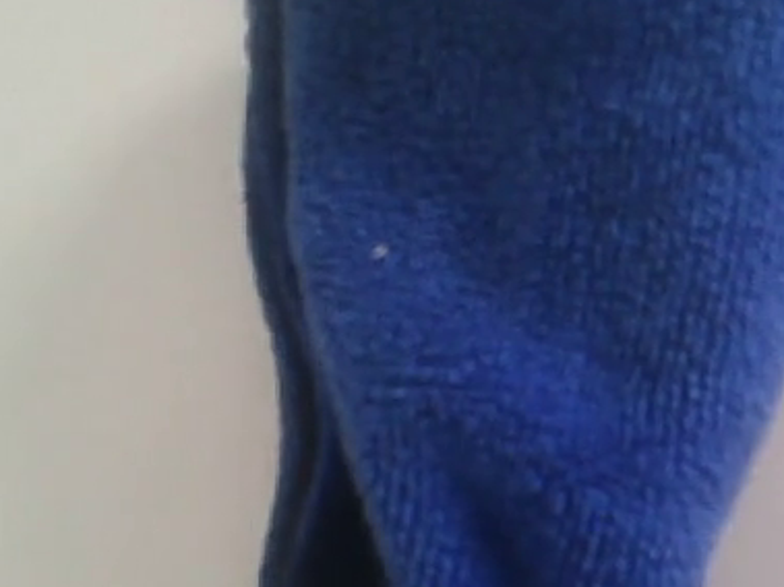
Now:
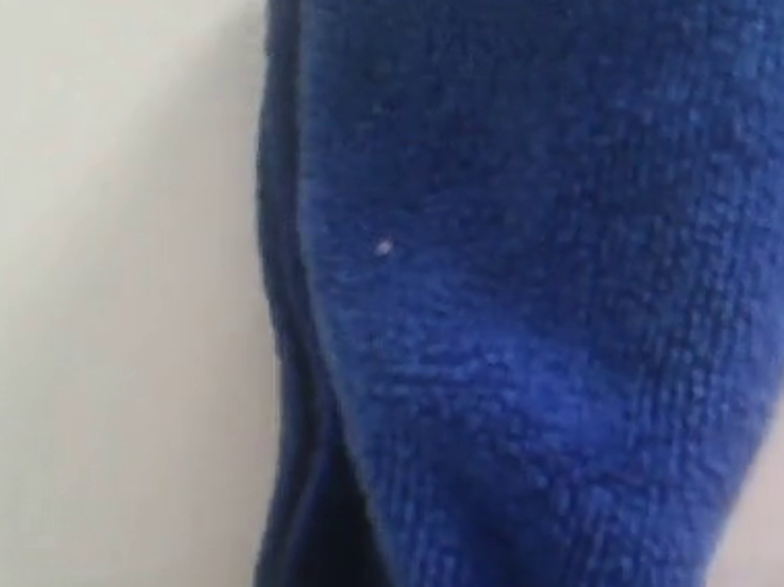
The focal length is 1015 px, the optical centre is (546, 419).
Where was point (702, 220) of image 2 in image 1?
moved
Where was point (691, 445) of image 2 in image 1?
moved
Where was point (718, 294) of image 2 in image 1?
moved
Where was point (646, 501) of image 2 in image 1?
moved
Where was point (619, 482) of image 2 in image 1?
moved
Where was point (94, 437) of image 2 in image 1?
hidden
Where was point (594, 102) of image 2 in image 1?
moved
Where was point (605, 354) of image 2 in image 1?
moved
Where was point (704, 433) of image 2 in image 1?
moved
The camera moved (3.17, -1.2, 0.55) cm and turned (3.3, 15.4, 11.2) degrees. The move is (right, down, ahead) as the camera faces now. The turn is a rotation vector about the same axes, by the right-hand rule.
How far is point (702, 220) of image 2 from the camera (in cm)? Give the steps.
Same point in image 1: it moved, so can't triangulate
Estimated depth ≈ 9.7 cm
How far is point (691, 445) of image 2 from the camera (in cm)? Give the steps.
Same point in image 1: it moved, so can't triangulate
Estimated depth ≈ 9.8 cm
